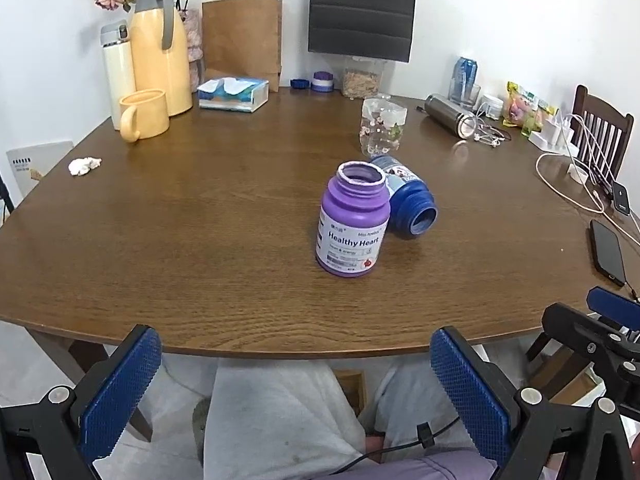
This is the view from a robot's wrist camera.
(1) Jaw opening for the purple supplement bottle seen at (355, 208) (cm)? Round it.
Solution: 6 cm
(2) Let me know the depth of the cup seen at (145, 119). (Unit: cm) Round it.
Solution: 51 cm
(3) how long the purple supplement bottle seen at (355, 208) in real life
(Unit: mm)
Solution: 107 mm
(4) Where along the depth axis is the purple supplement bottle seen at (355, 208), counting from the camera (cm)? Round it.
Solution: 26 cm
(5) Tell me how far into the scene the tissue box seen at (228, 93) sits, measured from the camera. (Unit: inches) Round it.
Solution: 23 in
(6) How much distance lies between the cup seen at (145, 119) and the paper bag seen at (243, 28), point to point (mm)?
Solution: 387 mm
